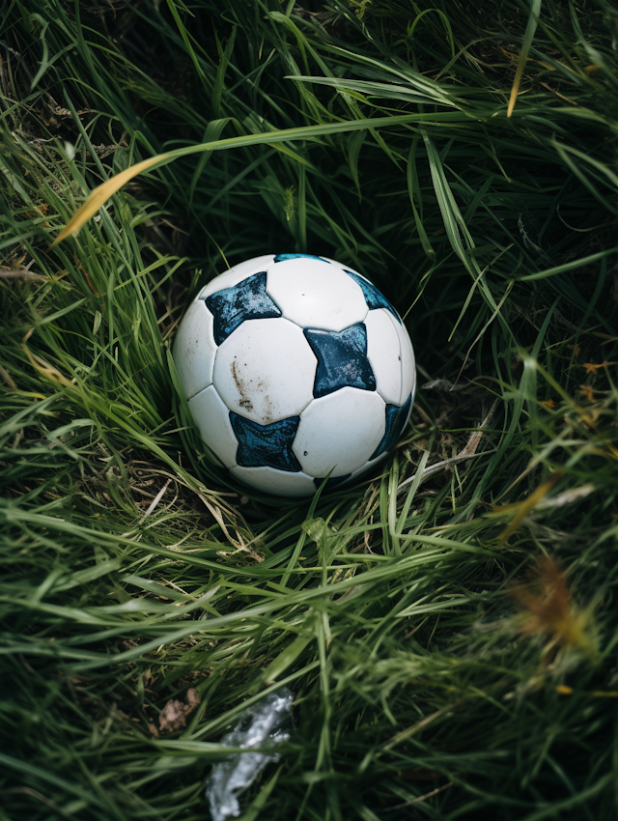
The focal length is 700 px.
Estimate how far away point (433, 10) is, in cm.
65.3
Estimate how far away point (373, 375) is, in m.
0.629
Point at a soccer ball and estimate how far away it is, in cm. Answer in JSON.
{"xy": [294, 372], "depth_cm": 60.8}
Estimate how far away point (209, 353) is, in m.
0.635
